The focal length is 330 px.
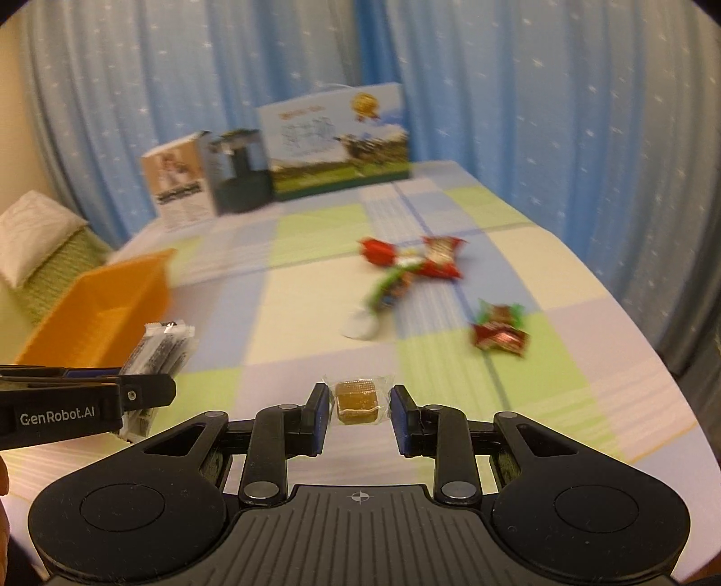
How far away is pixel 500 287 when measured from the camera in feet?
1.117

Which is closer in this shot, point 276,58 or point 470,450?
point 470,450

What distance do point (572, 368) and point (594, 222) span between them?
0.845 m

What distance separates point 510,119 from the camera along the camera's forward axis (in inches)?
26.40

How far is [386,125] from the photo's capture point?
573 mm

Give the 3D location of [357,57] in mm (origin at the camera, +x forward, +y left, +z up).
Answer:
(618, 4, 586)

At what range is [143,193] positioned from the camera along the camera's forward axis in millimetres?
1085

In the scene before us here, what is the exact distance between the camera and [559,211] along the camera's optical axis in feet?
2.511

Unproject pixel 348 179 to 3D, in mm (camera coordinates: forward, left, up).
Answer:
(633, 21, 261)

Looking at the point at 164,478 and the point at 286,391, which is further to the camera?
the point at 286,391

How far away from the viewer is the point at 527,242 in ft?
1.310

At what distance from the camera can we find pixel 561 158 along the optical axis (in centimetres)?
67.7

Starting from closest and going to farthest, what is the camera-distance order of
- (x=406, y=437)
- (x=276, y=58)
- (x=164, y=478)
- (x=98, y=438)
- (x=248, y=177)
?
1. (x=164, y=478)
2. (x=406, y=437)
3. (x=98, y=438)
4. (x=248, y=177)
5. (x=276, y=58)

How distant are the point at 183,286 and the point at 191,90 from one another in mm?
751

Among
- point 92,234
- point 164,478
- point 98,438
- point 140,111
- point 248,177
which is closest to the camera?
point 164,478

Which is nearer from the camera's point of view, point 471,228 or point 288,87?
point 471,228

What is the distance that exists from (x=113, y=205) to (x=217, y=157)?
0.974 meters

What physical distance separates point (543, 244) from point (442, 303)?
0.608ft

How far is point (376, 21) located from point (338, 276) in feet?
2.319

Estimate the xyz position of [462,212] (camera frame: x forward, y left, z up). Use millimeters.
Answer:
(485, -159, 152)

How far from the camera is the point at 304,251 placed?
0.461m

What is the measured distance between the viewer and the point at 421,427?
0.098 meters

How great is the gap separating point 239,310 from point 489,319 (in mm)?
273
